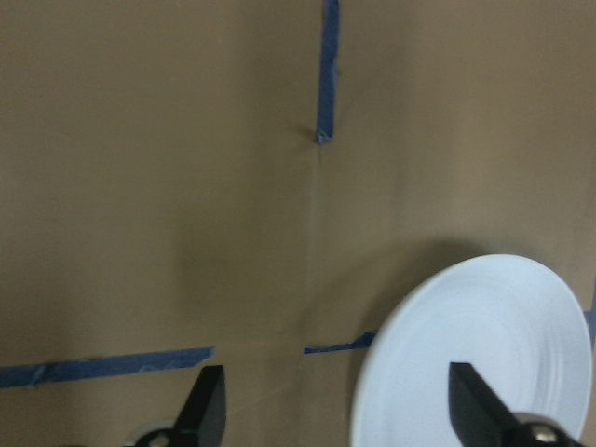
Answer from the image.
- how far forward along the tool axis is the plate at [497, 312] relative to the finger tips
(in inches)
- 5.9 in
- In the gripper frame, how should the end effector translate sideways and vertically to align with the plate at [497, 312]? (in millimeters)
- 128 mm to the right and 22 mm down
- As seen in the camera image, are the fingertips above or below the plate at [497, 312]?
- below
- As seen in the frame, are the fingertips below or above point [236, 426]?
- above
